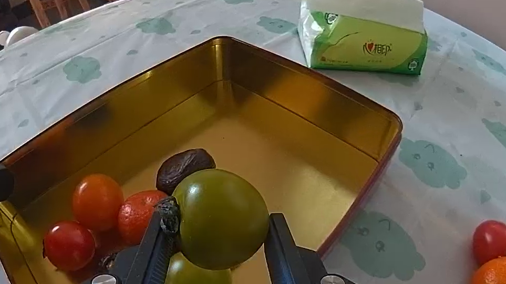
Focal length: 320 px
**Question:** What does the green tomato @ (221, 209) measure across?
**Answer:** 31 millimeters.

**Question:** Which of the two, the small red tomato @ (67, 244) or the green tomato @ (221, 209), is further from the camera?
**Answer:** The small red tomato.

